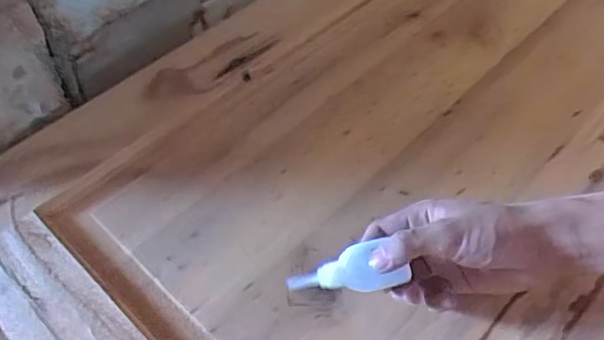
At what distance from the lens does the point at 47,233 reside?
0.498m

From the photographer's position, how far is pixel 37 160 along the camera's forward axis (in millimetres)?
559

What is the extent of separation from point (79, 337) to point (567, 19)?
2.090 ft

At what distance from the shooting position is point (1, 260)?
0.483 meters

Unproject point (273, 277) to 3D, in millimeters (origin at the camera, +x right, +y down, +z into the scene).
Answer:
(-23, 90, 452)

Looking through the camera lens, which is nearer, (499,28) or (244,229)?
(244,229)

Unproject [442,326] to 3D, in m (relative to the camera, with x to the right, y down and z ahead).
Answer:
(0.106, 0.118, 0.409)

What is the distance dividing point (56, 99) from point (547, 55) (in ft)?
1.864

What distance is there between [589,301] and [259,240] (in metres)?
0.268

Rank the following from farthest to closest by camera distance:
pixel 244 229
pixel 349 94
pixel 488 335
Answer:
1. pixel 349 94
2. pixel 244 229
3. pixel 488 335

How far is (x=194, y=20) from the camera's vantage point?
83.8 centimetres

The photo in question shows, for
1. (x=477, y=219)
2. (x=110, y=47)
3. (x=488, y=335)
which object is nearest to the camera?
(x=477, y=219)

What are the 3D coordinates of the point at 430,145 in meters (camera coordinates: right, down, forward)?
(0.128, -0.024, 0.540)

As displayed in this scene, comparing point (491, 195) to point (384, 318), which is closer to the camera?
point (384, 318)

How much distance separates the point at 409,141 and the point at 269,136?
0.474ft

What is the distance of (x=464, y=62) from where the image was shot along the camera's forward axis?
0.620 m

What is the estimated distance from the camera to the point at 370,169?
0.527 metres

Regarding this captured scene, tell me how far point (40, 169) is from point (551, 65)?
21.86 inches

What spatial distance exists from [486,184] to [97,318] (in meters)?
0.356

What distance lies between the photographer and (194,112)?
0.594 metres

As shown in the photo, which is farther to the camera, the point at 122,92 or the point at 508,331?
the point at 122,92

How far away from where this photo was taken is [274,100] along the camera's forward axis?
61.3 centimetres

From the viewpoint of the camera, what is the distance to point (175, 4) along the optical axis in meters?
0.808
